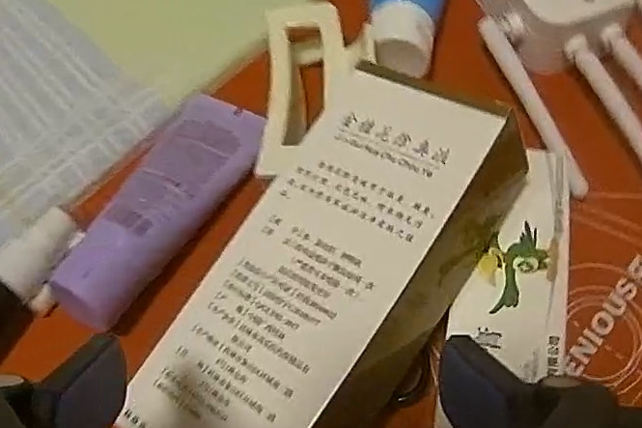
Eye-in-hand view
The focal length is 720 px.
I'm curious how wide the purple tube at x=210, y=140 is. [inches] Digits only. 1.3
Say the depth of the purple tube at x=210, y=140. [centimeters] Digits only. 28.7
